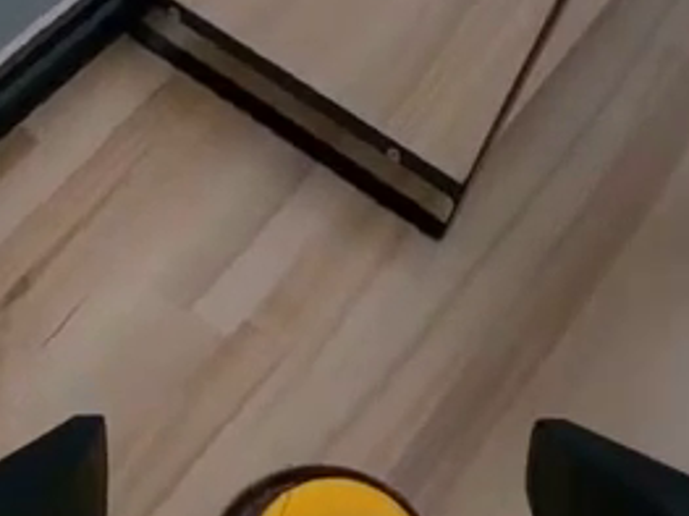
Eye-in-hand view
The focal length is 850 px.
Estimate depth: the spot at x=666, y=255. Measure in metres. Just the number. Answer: 0.434
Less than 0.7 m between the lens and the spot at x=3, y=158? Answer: Yes
